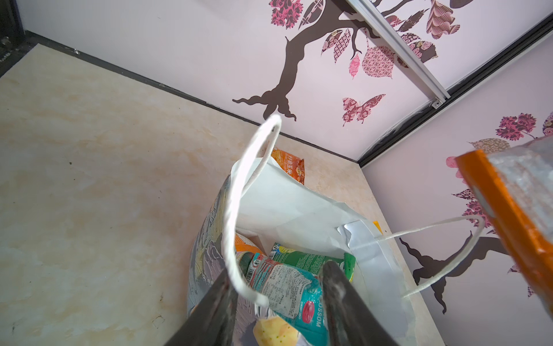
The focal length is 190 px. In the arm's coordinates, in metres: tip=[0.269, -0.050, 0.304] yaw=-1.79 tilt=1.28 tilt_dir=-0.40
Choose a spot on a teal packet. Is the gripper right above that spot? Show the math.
Teal packet: at (287, 287)
Where the gripper would land: (169, 336)
Gap right in the image ≈ 0.089 m
Gap up in the image ≈ 0.032 m
Image right, in the arm's axes = (cos(yaw), sin(yaw)) = (cos(-1.79), sin(-1.79)) = (-0.217, -0.976)
Image up, in the arm's axes = (-sin(yaw), cos(yaw)) = (0.976, -0.217)
Move = gap right × image right + gap up × image up = 0.089 × (-0.217, -0.976) + 0.032 × (0.976, -0.217) = (0.012, -0.094) m
New position = tip + move = (0.269, -0.050) + (0.012, -0.094) = (0.281, -0.144) m
Distance to move = √(0.012² + (-0.094)²) = 0.095 m
Lined up (within 0.02 m)? 0.095 ≥ 0.02, so no
